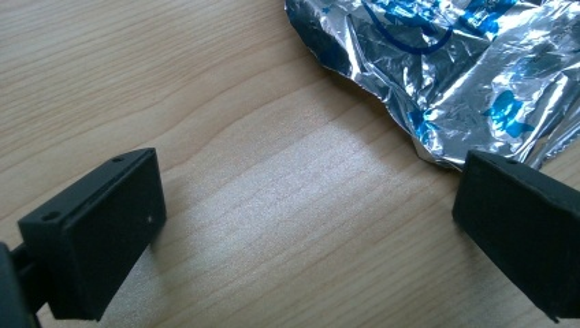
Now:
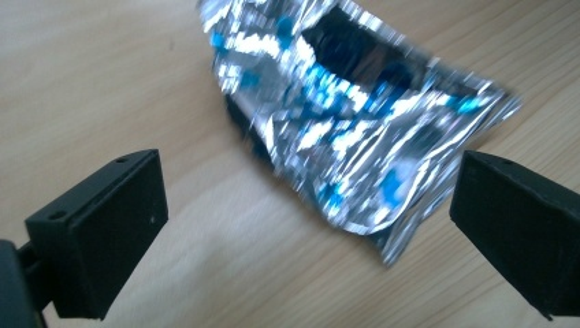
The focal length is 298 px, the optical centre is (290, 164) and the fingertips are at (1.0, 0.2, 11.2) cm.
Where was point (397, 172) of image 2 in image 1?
[513, 95]
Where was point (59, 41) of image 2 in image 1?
out of view
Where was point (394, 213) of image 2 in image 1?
[514, 145]
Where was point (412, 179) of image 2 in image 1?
[540, 101]
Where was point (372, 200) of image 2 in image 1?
[479, 127]
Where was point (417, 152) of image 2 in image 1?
[540, 71]
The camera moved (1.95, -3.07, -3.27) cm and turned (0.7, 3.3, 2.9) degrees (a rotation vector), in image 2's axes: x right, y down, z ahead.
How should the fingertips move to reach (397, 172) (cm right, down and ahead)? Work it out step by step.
Match in image 1: (513, 95)
Lens distortion: small
Without the rotation = (513, 95) rotated by (-0.7, -3.3, -2.9) degrees = (483, 91)
Parallax in x = 483 − 397 = 86 px
Pixels from centre = 483 − 290 = 193 px
Depth = (focal length × move right − pixels from centre × move ahead) ÷ parallax = (298 × 1.95 − 193 × (-3.27)) ÷ 86 = (581.1 − (-631.11)) ÷ 86 = 1212.21 ÷ 86 = 14.1 cm
Right of the camera = (x − centre x) × depth ÷ focal length = (397 − 290) × 14.1 ÷ 298 = 5.1 cm
Down from the camera = (y − centre y) × depth ÷ focal length = (172 − 164) × 14.1 ÷ 298 = 0.4 cm
From the fingertips = (right, down, depth) − fingertips = (5.1, 0.4, 14.1) − (1.0, 0.2, 11.2) = (4.1, 0.2, 2.9) cm
Between the fingers? no
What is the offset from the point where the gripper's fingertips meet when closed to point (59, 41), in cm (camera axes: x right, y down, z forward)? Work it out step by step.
Match in image 1: out of view, so can't triangulate
Depth by eye ≈ 17.7 cm
Right of the camera ≈ -13.9 cm
Down from the camera ≈ -7.4 cm
From the fingertips = (right, down, depth) − fingertips = (-13.9, -7.4, 17.7) − (1.0, 0.2, 11.2) = (-14.9, -7.6, 6.5) cm
Between the fingers? no
